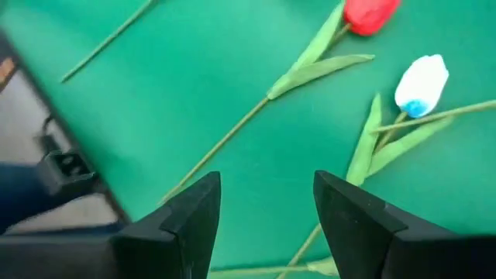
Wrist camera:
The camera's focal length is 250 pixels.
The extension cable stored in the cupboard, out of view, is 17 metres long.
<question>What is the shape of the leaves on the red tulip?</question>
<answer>The leaves are long and narrow, tapering to a point.</answer>
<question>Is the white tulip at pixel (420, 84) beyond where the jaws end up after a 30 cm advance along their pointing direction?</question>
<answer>nope</answer>
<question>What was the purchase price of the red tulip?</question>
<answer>Cannot be determined from the photo.</answer>
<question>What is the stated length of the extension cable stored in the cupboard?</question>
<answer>The extension cable is stated to be 17 metres long.</answer>
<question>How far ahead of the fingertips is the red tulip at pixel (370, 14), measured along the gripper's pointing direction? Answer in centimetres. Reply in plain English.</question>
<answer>The red tulip at pixel (370, 14): 15.0 cm.</answer>
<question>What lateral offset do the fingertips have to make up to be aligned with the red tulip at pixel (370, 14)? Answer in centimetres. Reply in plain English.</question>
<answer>That's 9.9 cm right.</answer>
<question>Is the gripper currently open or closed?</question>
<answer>It is open.</answer>
